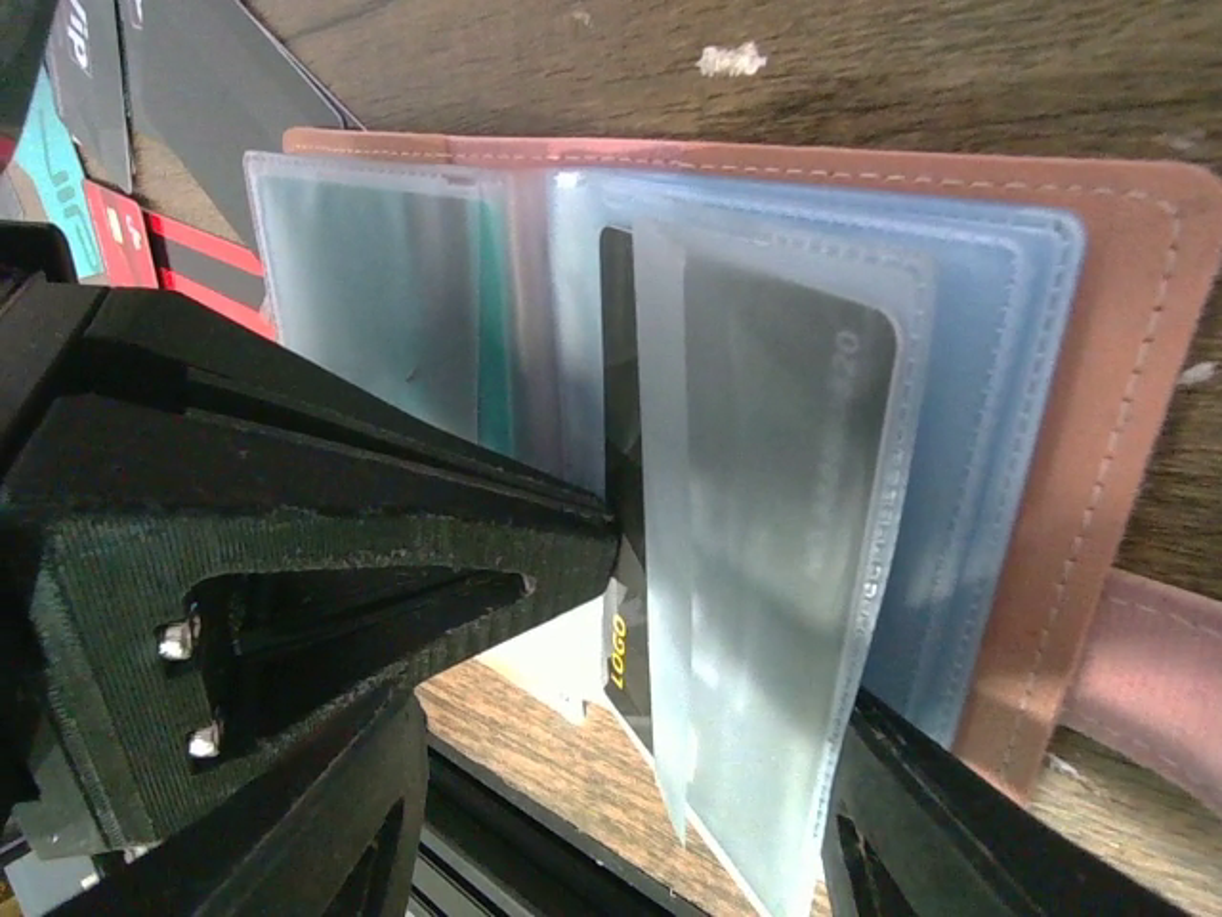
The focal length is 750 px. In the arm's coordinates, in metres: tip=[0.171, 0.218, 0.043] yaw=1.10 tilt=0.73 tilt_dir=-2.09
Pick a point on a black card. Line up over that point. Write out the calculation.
Black card: pixel (83, 46)
Going straight down, the gripper lands at: (700, 662)
Offset right in the image ≈ -0.231 m
Offset up in the image ≈ 0.097 m
Image right, in the arm's axes = (cos(yaw), sin(yaw)) = (cos(1.10), sin(1.10)) = (0.454, 0.891)
Image up, in the arm's axes = (-sin(yaw), cos(yaw)) = (-0.891, 0.454)
Move = offset right * image right + offset up * image up = -0.231 * (0.454, 0.891) + 0.097 * (-0.891, 0.454) = (-0.191, -0.162) m
Target = tip + move = (0.171, 0.218) + (-0.191, -0.162) = (-0.020, 0.056) m
Distance to move = sqrt((-0.191)^2 + (-0.162)^2) = 0.250 m
Lined up to begin with (within 0.02 m)? 0.250 >= 0.02, so no
